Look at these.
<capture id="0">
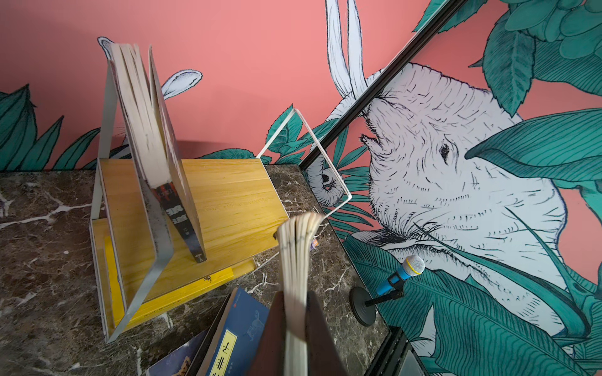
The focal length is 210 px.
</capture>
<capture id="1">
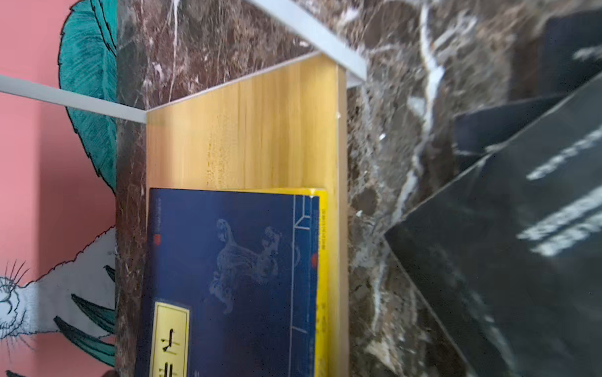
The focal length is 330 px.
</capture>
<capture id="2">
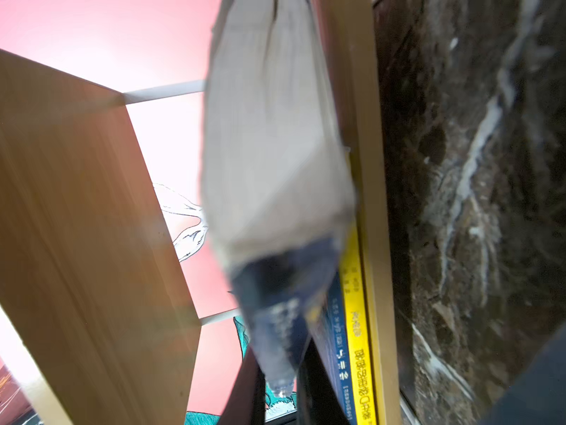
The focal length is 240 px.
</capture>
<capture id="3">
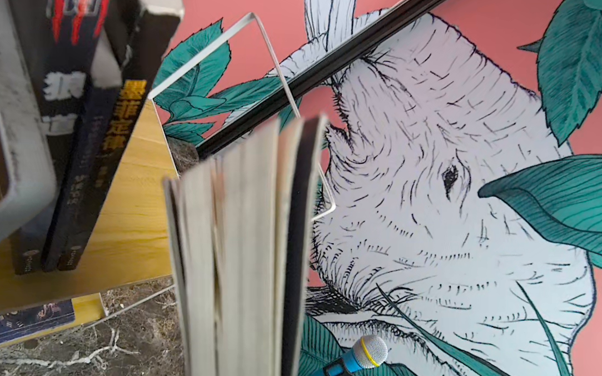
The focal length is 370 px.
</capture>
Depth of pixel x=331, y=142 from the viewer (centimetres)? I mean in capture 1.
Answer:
Relative to the camera, pixel x=331, y=142 sits at a depth of 19.5 cm.
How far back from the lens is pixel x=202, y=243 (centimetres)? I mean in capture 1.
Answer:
The camera sees pixel x=202, y=243 at a depth of 20.9 cm.
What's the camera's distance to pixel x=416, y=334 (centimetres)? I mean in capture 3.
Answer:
The distance between the lens and pixel x=416, y=334 is 78.6 cm.
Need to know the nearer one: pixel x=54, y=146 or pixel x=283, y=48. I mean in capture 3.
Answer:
From the camera's viewpoint, the closer of pixel x=54, y=146 and pixel x=283, y=48 is pixel x=54, y=146.
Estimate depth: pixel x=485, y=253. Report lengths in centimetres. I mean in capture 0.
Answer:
Pixel x=485, y=253 is at a depth of 62.3 cm.
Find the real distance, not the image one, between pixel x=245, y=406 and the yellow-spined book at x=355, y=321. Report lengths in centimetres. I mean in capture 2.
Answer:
Going straight from pixel x=245, y=406 to the yellow-spined book at x=355, y=321 covers 9.1 cm.
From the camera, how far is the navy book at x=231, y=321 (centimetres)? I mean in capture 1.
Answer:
The depth of the navy book at x=231, y=321 is 19.5 cm.
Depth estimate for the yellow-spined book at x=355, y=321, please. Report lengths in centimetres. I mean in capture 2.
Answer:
The photo places the yellow-spined book at x=355, y=321 at a depth of 13.6 cm.
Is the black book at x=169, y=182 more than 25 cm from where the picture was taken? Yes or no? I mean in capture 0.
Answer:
No.
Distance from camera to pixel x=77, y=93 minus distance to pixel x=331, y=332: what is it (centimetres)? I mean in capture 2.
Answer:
The depth of pixel x=77, y=93 minus the depth of pixel x=331, y=332 comes out to 3.5 cm.
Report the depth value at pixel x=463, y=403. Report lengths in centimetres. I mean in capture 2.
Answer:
The camera sees pixel x=463, y=403 at a depth of 13.5 cm.
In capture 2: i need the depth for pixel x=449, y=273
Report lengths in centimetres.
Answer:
Pixel x=449, y=273 is at a depth of 12.2 cm.
